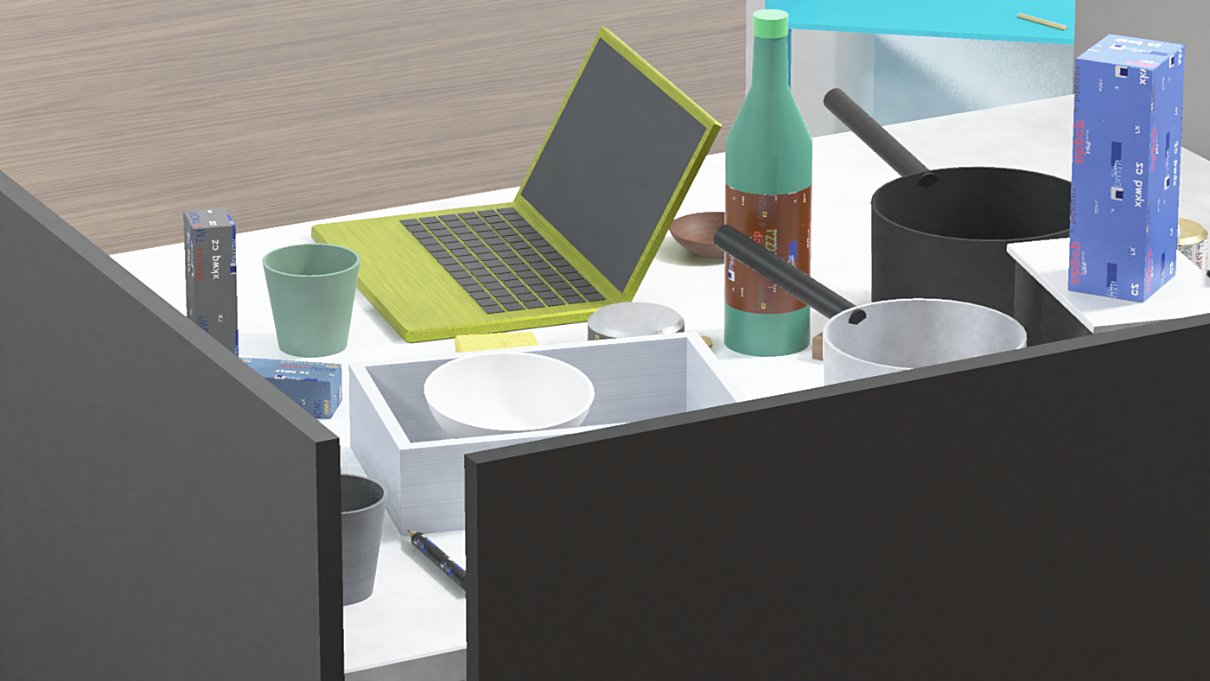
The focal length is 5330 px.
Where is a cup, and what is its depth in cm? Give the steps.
Position in the image: (311, 296)
Edges: (270, 300), (353, 300)
Size in the image = 353 - 270 = 83 px
Actual size ≈ 7.3 cm
Depth = focal length × actual size / size in the image = 5330 × 7.3 / 83 = 468.8 cm
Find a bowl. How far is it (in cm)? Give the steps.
Position in the image: (507, 395)
Edges: (427, 400), (591, 384)
Size in the image = √((591 - 427)² + (400 - 384)²) = 165 px
Actual size ≈ 13.6 cm
Depth = focal length × actual size / size in the image = 5330 × 13.6 / 165 = 439.3 cm
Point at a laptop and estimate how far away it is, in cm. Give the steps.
Position in the image: (553, 221)
Edges: (387, 321), (699, 107)
Size in the image = √((699 - 387)² + (321 - 107)²) = 378 px
Actual size ≈ 33.9 cm
Depth = focal length × actual size / size in the image = 5330 × 33.9 / 378 = 478.0 cm
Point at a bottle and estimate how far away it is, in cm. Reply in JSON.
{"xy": [768, 200], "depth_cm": 460.4}
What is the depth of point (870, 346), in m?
4.518
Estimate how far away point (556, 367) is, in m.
4.414
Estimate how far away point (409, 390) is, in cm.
444.2
